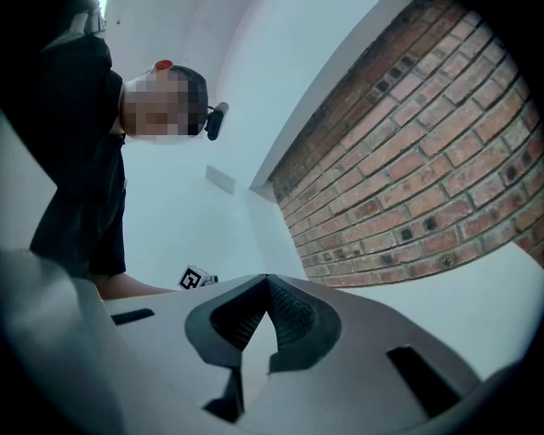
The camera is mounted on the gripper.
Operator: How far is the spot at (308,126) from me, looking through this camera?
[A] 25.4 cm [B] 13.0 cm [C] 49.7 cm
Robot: C
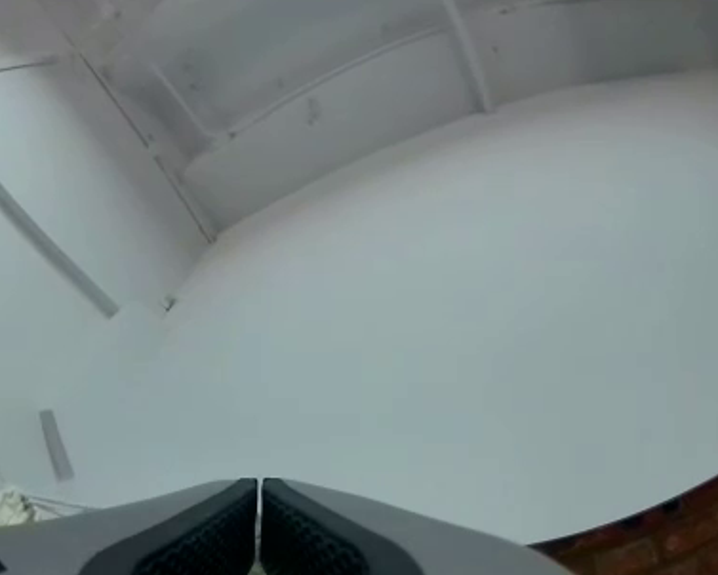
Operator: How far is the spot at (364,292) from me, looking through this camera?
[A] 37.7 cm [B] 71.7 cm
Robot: B
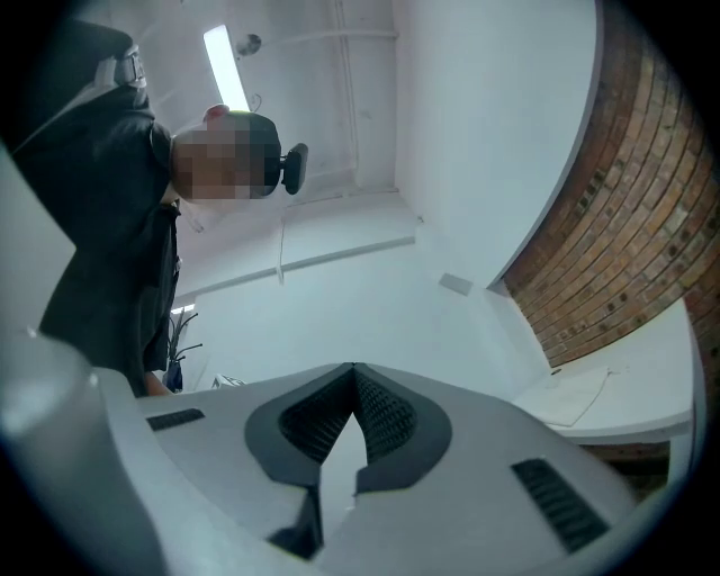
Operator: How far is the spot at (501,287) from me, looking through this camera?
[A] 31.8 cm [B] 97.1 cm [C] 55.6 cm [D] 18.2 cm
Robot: B
